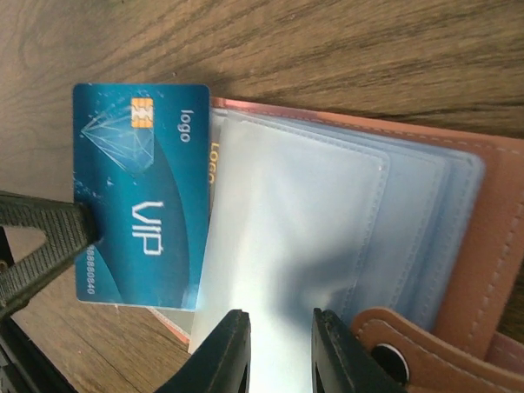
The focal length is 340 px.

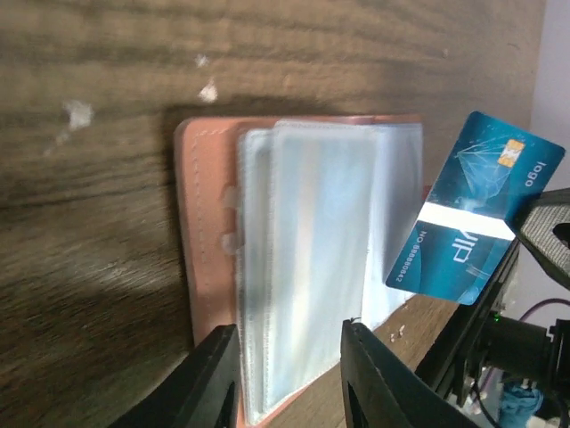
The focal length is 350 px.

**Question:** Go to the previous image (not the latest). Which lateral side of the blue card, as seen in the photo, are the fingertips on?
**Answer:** right

